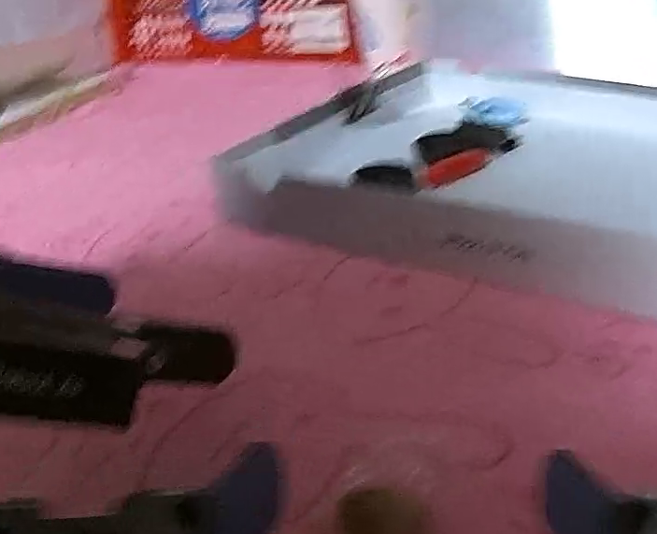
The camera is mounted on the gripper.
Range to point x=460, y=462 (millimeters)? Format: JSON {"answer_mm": 192}
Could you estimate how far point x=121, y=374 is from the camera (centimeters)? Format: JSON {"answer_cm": 15.9}
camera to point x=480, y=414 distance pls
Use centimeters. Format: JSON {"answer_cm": 20.9}
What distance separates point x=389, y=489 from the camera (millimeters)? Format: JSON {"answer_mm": 170}
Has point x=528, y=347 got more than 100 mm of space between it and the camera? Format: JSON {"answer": true}
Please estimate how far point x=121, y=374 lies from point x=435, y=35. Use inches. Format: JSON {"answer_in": 18.3}
